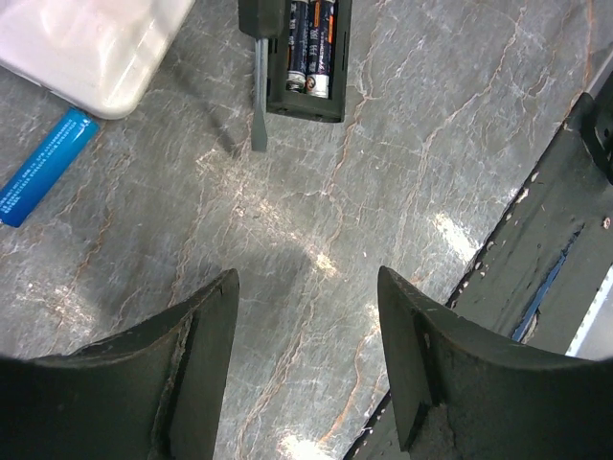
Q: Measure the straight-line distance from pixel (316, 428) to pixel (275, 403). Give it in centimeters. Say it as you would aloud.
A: Three centimetres.
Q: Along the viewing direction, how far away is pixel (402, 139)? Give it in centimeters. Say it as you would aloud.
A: Nineteen centimetres.
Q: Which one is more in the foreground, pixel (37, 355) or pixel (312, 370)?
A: Pixel (37, 355).
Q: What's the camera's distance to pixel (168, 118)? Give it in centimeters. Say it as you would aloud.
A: Fourteen centimetres.
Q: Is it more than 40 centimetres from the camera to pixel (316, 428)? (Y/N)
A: N.
